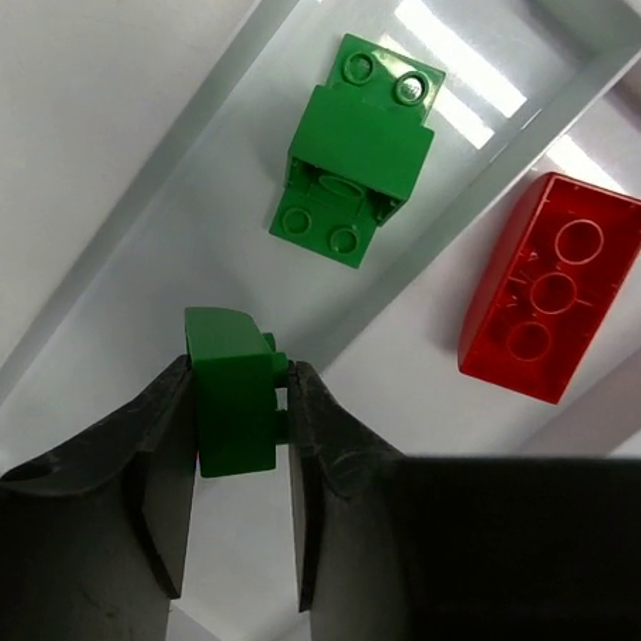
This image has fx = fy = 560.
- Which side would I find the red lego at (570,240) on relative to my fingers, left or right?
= right
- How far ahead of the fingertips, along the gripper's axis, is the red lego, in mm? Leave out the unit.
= 35
